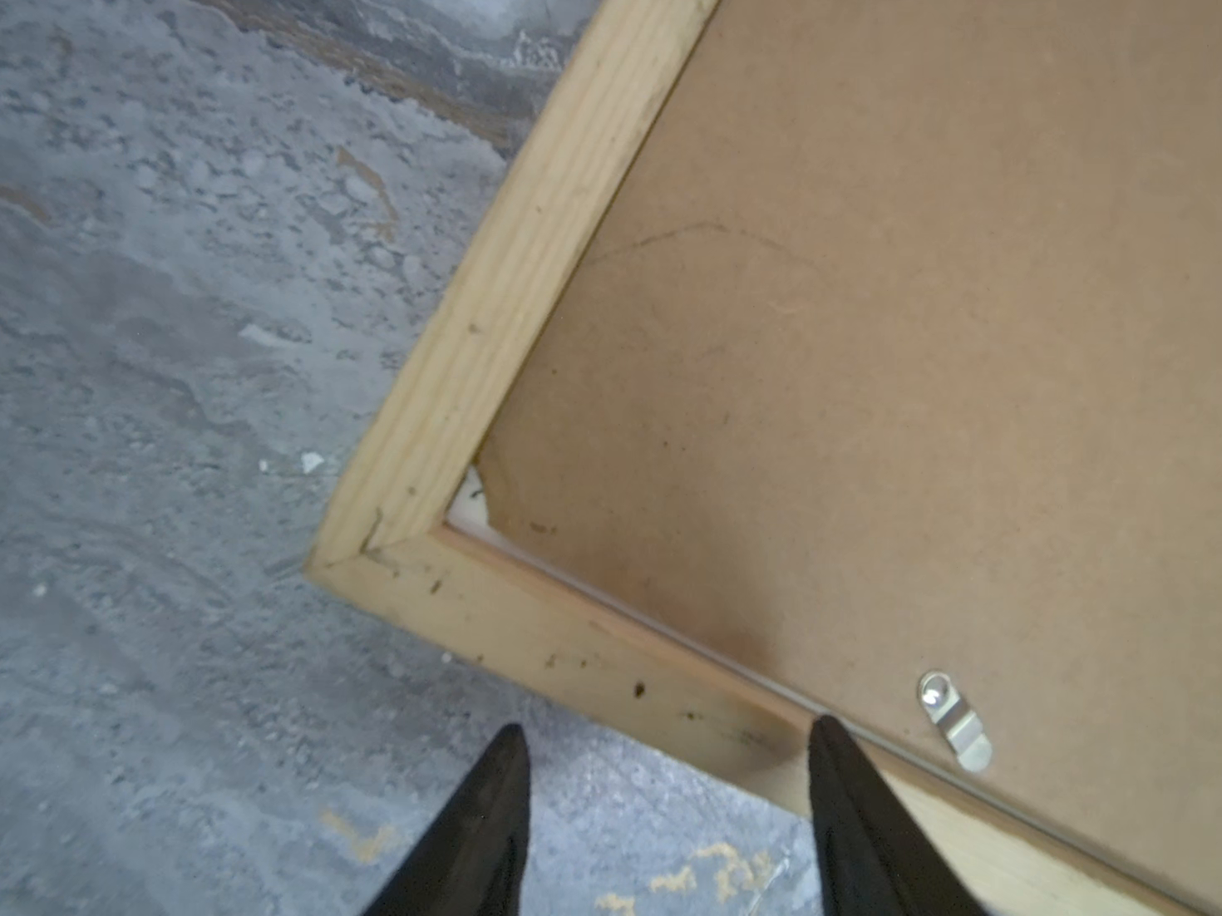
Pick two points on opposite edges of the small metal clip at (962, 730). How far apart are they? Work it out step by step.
Real span ≈ 2.5 cm
Opposite edges: (925, 675), (986, 766)
Span in the image = √((986 - 925)² + (766 - 675)²) = 110 px
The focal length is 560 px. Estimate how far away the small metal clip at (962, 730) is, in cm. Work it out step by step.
Depth = focal length × real span / span in the image = 560 × 2.5 / 110 = 12.7 cm
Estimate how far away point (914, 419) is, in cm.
11.5
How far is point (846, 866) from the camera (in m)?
0.075
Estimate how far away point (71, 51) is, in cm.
8.9
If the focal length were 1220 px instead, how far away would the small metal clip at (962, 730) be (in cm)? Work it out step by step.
Depth = focal length × real span / span in the image = 1220 × 2.5 / 110 = 27.7 cm
